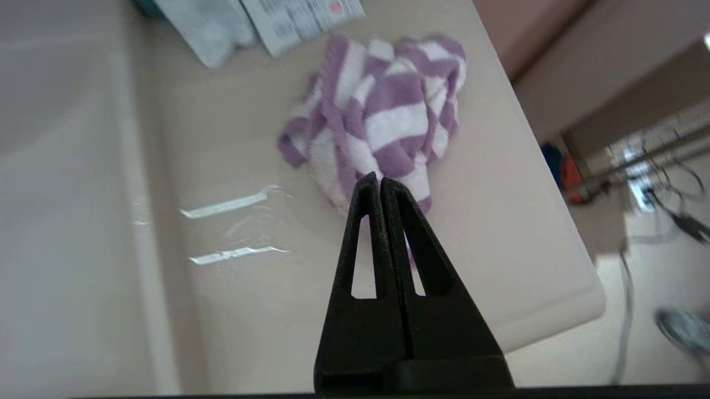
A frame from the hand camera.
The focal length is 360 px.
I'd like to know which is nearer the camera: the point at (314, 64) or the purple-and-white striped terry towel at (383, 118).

The purple-and-white striped terry towel at (383, 118), I think.

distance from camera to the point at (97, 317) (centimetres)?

31.5 centimetres, roughly.

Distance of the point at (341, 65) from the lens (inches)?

Close to 11.9 inches.

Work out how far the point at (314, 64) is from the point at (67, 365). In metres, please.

Roughly 0.355 metres in a straight line.

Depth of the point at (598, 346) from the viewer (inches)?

Depth: 44.9 inches.

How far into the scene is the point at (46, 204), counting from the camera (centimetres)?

Around 34.1 centimetres.

